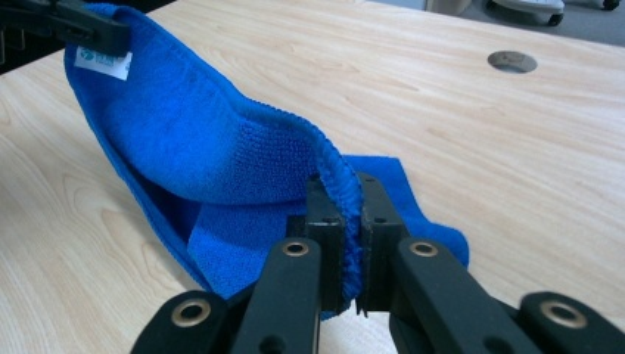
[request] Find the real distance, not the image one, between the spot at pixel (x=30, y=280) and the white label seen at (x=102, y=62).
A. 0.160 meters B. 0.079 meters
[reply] A
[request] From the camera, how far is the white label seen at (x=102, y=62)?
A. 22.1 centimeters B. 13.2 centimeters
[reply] A
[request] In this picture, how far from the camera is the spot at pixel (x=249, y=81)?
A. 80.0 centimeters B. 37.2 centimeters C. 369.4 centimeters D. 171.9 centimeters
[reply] B
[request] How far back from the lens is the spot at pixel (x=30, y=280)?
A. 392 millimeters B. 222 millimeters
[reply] B
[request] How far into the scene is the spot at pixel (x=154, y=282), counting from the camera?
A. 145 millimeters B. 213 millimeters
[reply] B
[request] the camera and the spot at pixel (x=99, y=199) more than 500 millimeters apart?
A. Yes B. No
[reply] B
